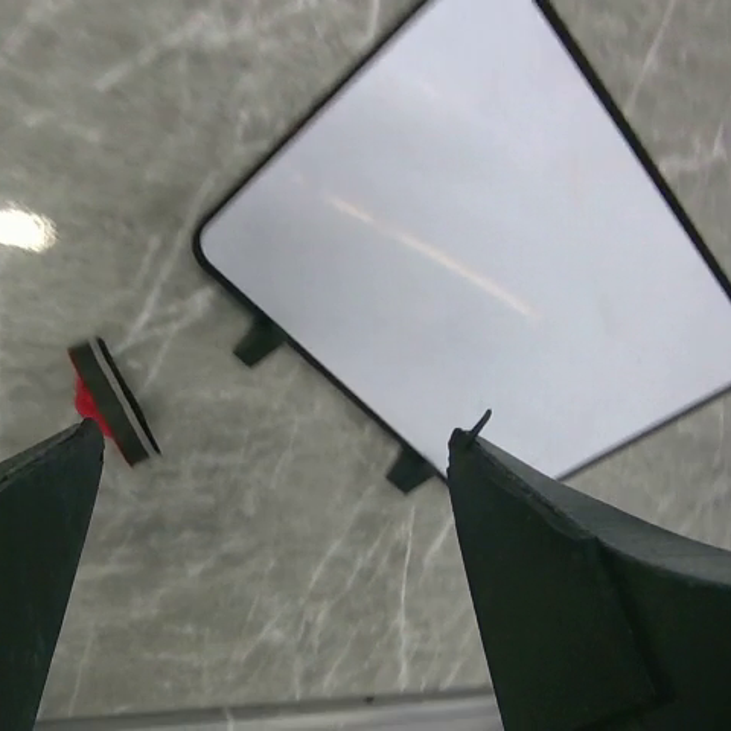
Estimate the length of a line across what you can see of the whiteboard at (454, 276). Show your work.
Real size ≈ 20.6 cm
Endpoints: (319, 365), (644, 153)
Size in the image = √((644 − 319)² + (365 − 153)²) = 388 px
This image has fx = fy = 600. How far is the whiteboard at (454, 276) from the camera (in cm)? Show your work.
Depth = focal length × real size ÷ size in the image = 600 × 20.6 ÷ 388 = 31.9 cm
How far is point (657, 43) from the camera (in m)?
0.506
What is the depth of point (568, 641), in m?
0.089
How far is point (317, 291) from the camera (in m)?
0.345
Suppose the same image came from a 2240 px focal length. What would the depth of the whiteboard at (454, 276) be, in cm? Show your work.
Depth = focal length × real size ÷ size in the image = 2240 × 20.6 ÷ 388 = 118.9 cm
